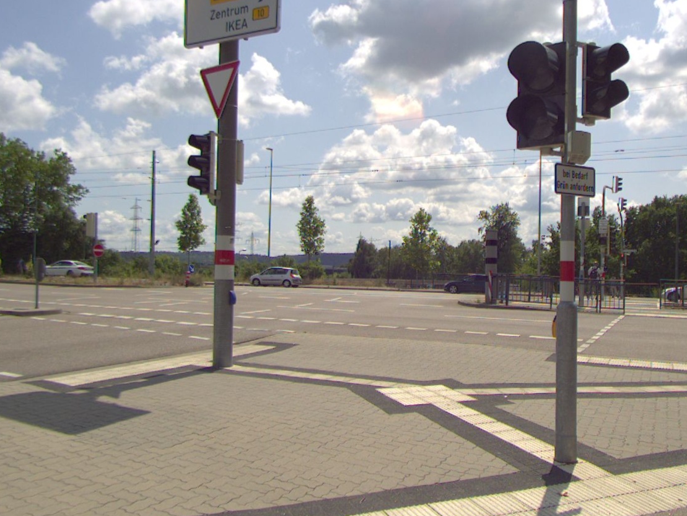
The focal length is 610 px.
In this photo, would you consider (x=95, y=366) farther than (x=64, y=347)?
No

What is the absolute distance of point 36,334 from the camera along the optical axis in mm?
11390

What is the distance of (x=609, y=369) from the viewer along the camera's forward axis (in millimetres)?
8235

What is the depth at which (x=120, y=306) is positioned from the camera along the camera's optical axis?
17.2 metres

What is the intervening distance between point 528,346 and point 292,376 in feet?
14.9

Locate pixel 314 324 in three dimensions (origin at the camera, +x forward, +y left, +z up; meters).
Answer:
(13.42, 0.62, -1.39)

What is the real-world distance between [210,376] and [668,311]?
14.7m

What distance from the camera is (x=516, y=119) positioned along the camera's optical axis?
462 centimetres

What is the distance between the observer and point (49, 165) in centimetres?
7116

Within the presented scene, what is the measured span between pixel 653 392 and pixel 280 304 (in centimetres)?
1346

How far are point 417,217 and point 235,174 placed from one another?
1780 inches

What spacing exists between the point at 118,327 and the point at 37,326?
1.56 meters

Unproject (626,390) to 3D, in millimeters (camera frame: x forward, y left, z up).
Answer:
(6993, -3370, -1509)

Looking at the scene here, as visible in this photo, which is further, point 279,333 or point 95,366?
point 279,333

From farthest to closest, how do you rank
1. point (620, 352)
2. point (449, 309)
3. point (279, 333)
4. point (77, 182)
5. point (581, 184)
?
1. point (77, 182)
2. point (449, 309)
3. point (279, 333)
4. point (620, 352)
5. point (581, 184)

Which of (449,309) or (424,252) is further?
(424,252)

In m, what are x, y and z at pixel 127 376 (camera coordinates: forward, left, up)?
(7.78, 2.67, -1.42)

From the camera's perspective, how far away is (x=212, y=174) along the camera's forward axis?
8.77m

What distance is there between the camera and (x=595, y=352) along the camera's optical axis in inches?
388

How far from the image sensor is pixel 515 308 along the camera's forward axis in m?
17.7

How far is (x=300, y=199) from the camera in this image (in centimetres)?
5834

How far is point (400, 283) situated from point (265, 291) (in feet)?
96.1

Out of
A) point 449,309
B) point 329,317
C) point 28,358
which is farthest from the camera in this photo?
point 449,309
